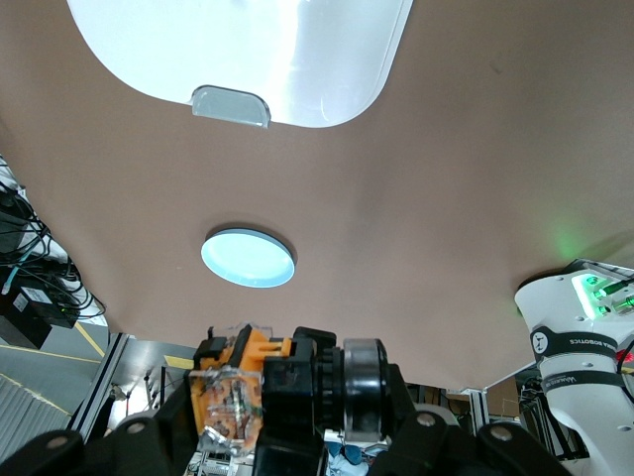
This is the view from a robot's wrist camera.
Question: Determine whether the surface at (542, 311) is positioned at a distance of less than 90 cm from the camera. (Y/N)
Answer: Y

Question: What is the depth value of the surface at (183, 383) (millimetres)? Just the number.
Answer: 136

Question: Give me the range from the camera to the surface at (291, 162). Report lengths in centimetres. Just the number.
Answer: 56.4

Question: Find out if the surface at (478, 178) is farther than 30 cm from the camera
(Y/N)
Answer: Y

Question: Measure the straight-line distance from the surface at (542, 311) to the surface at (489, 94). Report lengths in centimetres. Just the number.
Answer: 44.2

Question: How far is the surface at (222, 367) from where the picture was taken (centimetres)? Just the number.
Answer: 12.5

